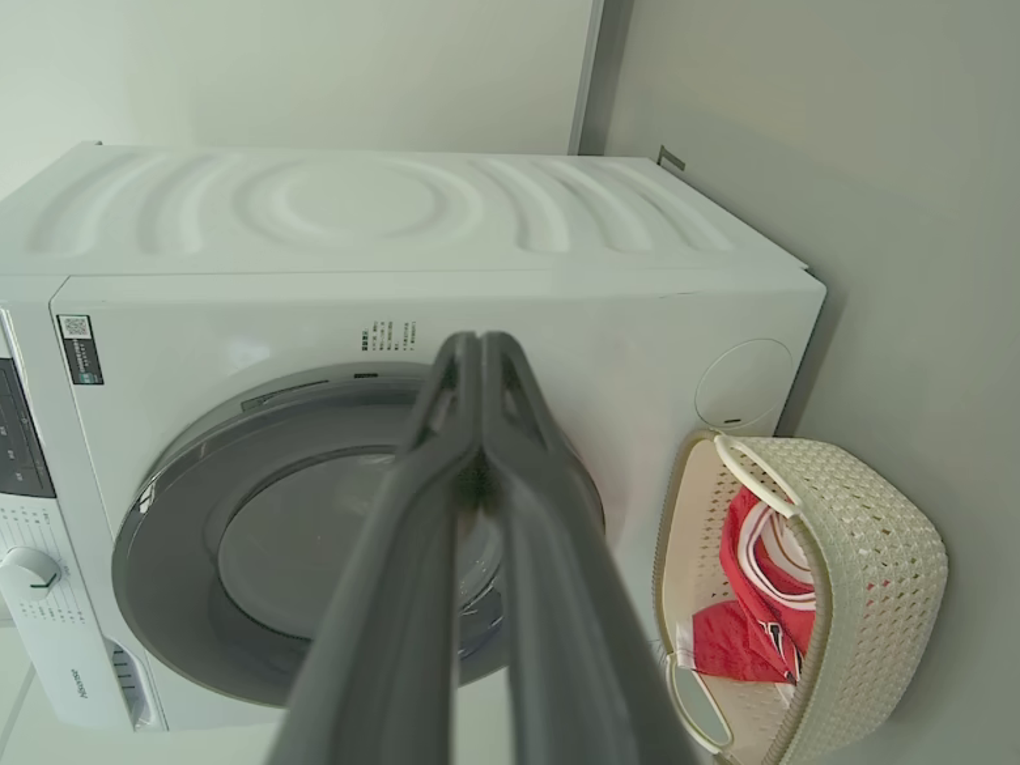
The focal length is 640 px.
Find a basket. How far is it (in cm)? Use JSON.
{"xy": [867, 534], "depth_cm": 47.0}
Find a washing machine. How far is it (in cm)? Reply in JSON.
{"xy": [175, 324], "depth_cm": 52.0}
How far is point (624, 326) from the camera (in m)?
0.55
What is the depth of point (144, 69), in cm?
98.3
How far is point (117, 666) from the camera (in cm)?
70.7
